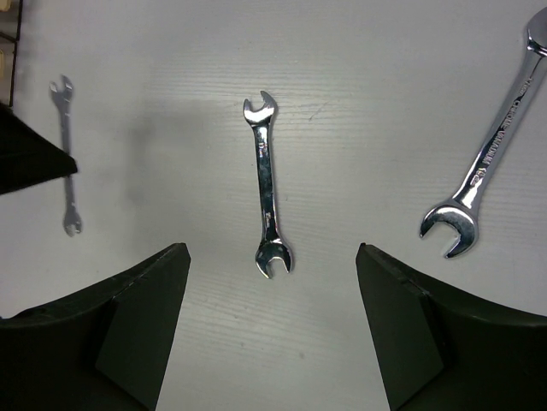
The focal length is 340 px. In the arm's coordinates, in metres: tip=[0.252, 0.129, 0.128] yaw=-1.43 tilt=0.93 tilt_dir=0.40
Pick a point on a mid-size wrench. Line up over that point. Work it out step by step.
Mid-size wrench: at (272, 248)
Where the gripper would land: (324, 234)
Error right in the image ≈ -0.044 m
Error up in the image ≈ -0.013 m
Image right, in the arm's axes = (cos(yaw), sin(yaw)) = (cos(-1.43), sin(-1.43)) = (0.140, -0.990)
Image up, in the arm's axes = (-sin(yaw), cos(yaw)) = (0.990, 0.140)
Move = error right × image right + error up × image up = -0.044 × (0.140, -0.990) + (-0.013) × (0.990, 0.140) = (-0.019, 0.042) m
Goal = tip + move = (0.252, 0.129) + (-0.019, 0.042) = (0.233, 0.171) m
Distance to move = √((-0.019)² + 0.042²) = 0.046 m
Lined up to begin with (within 0.02 m)? 0.046 ≥ 0.02, so no
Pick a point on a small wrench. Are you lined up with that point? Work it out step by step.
Small wrench: at (61, 98)
Where the gripper would land: (324, 234)
Error right in the image ≈ -0.290 m
Error up in the image ≈ 0.145 m
Image right, in the arm's axes = (cos(yaw), sin(yaw)) = (cos(-1.43), sin(-1.43)) = (0.140, -0.990)
Image up, in the arm's axes = (-sin(yaw), cos(yaw)) = (0.990, 0.140)
Move = error right × image right + error up × image up = -0.290 × (0.140, -0.990) + 0.145 × (0.990, 0.140) = (0.103, 0.307) m
Goal = tip + move = (0.252, 0.129) + (0.103, 0.307) = (0.355, 0.436) m
Distance to move = √(0.103² + 0.307²) = 0.324 m
Lined up (within 0.02 m)? 0.324 ≥ 0.02, so no
